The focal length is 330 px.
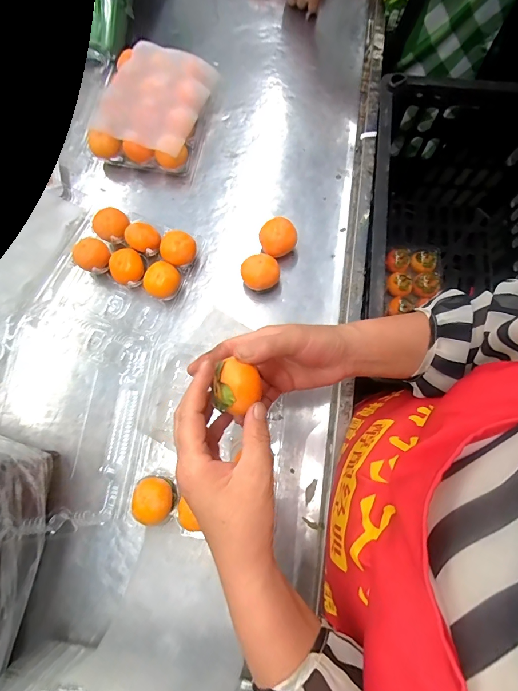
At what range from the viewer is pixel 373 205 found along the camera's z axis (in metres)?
0.484

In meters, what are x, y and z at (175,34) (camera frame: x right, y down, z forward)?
(-0.156, -0.579, 0.622)

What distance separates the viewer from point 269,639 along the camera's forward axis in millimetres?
218

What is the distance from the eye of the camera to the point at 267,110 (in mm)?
580

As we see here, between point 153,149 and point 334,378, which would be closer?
point 334,378

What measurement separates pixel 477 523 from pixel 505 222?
73.9 cm

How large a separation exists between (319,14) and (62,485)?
91.7 centimetres

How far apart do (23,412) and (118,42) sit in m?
0.645

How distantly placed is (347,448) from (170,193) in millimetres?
460

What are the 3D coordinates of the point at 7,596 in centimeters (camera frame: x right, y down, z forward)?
(-24.4, 24.3, 32.4)

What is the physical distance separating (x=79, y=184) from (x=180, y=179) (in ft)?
0.562

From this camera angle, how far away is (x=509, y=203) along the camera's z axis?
692mm

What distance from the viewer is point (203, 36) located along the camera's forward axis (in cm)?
61.9

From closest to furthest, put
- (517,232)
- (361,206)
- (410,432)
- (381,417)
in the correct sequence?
(410,432)
(381,417)
(361,206)
(517,232)

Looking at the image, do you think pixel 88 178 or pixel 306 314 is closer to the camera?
pixel 306 314

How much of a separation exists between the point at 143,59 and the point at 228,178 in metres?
0.238

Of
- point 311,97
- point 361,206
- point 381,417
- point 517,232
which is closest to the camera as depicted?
point 381,417

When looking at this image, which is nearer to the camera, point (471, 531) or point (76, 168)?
point (471, 531)

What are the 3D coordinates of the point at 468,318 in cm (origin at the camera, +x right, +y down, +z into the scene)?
(19.3, -2.5, 30.8)

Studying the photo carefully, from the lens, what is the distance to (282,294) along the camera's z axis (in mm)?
488

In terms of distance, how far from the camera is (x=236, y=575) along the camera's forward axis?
8.85 inches

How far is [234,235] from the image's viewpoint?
516 mm

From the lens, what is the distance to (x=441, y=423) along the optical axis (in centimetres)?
22.4
